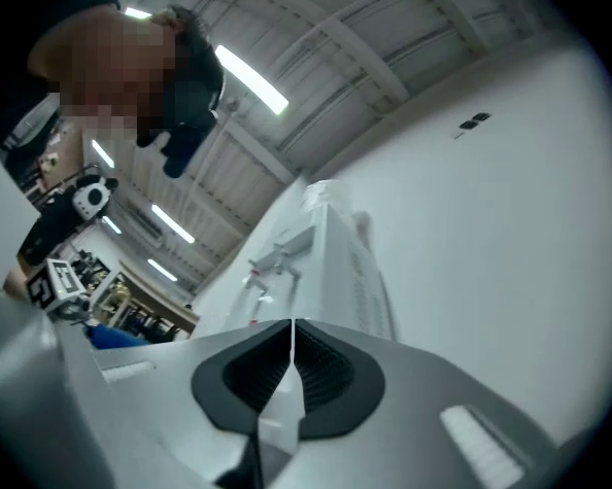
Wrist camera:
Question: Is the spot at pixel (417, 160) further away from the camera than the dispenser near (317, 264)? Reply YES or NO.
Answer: YES

